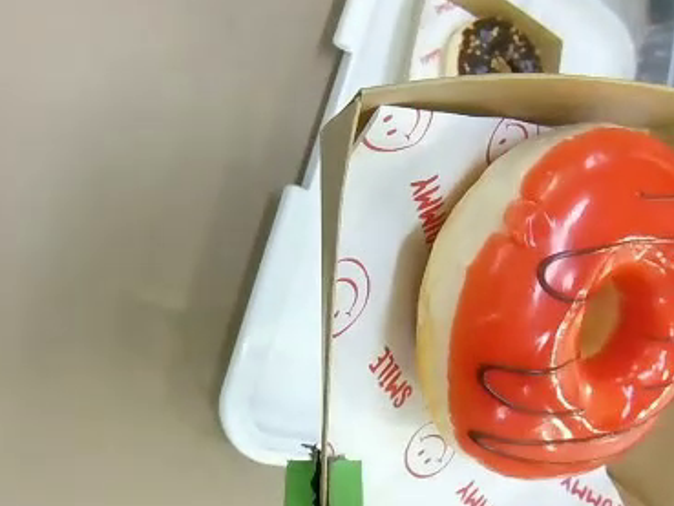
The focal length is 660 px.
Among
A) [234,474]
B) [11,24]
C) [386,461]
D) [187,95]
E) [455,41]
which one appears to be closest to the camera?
[386,461]

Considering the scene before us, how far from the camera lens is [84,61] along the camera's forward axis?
0.367 meters

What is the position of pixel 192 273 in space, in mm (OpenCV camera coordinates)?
(-92, 12, 414)

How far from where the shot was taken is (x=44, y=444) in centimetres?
37.4

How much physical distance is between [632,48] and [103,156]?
48.9 centimetres

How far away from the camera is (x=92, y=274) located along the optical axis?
38.2 cm

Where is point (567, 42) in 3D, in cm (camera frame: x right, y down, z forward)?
(20.7, -19.3, 55.6)

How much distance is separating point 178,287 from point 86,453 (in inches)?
4.84

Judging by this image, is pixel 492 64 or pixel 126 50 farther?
pixel 492 64

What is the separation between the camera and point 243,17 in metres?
0.415

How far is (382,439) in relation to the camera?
0.176m

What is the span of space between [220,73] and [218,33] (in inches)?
1.05

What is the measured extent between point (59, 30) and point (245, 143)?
14.0 cm

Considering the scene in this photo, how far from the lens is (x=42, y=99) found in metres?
0.357

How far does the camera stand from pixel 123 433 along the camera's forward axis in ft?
1.311

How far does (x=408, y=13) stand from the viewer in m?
0.465

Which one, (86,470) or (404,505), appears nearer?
(404,505)
